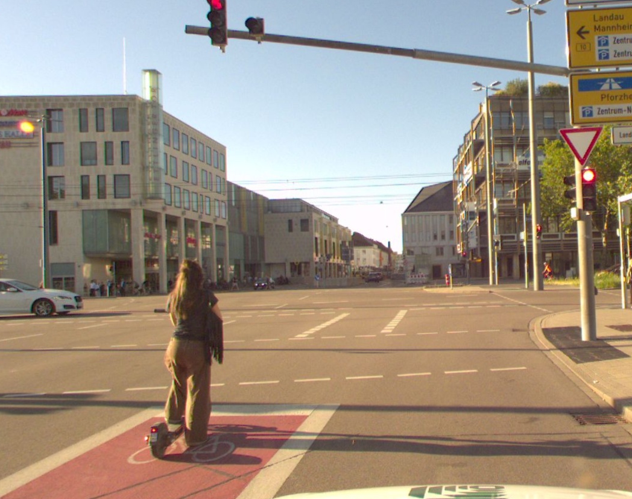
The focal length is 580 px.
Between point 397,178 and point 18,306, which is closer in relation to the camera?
point 18,306

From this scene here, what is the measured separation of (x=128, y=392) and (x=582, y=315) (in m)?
11.8

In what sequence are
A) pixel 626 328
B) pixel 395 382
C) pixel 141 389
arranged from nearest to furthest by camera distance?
1. pixel 395 382
2. pixel 141 389
3. pixel 626 328

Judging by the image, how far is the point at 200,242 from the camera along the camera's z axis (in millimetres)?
83009

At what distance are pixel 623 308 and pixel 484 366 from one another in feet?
36.1

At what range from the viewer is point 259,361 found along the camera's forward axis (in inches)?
388

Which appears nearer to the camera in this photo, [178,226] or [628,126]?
[628,126]

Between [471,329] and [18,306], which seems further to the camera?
[18,306]

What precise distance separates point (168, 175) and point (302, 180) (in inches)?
1704

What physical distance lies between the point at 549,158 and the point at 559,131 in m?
49.4

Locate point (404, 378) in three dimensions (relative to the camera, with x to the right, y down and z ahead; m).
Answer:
(1.26, 1.75, 7.90)

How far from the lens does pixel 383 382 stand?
7.66 m

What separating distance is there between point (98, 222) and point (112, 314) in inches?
1830

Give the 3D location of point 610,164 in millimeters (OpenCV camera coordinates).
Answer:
(27931, -8059, 50865)

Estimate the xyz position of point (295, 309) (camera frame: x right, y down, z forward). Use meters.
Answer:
(-0.53, 2.24, 22.59)

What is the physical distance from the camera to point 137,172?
6797cm

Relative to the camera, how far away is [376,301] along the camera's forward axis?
25226mm

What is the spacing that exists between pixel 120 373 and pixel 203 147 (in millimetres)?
78601

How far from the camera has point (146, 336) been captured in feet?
49.7

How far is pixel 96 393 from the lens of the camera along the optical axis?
26.8ft

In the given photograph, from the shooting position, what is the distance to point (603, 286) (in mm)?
26924

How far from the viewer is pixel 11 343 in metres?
14.7

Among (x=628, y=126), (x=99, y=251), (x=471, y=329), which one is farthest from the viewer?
(x=99, y=251)
